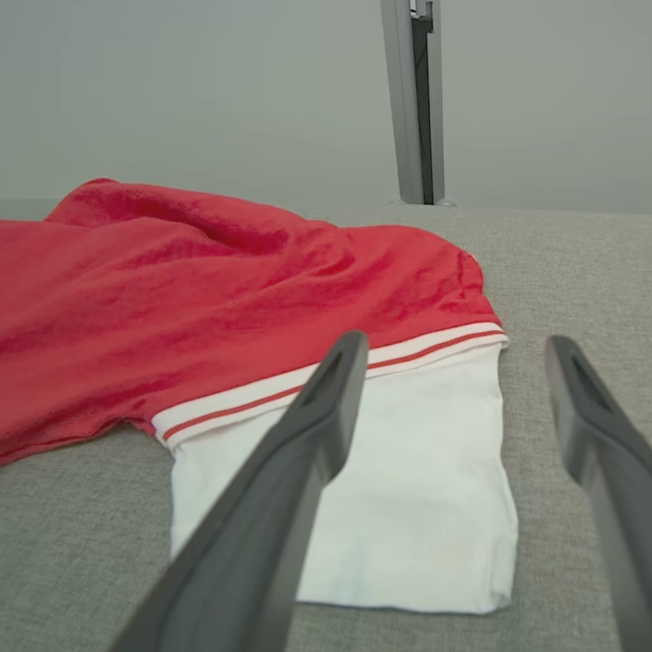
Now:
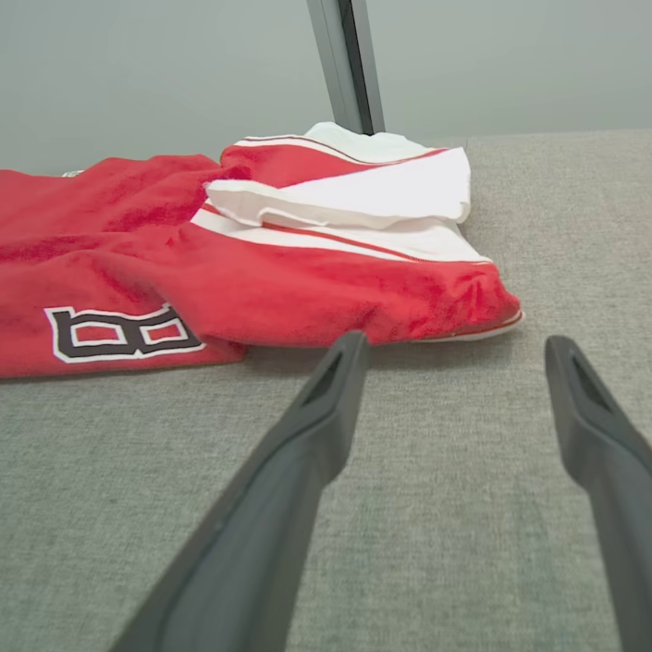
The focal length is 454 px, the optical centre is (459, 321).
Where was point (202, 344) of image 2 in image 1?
hidden
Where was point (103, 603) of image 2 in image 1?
out of view
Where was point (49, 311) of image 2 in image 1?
moved
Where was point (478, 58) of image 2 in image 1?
[543, 127]
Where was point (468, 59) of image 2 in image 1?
[533, 127]
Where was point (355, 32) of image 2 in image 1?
[428, 94]
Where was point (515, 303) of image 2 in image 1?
hidden
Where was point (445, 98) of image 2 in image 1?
[506, 161]
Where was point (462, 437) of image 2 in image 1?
[549, 559]
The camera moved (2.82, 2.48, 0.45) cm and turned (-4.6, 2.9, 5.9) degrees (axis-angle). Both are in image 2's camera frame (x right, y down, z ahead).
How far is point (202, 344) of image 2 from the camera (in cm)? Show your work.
Match in image 1: hidden, so can't triangulate
Depth by eye ≈ 17.7 cm
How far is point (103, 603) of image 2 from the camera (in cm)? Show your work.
Match in image 1: out of view, so can't triangulate
Depth by eye ≈ 12.1 cm
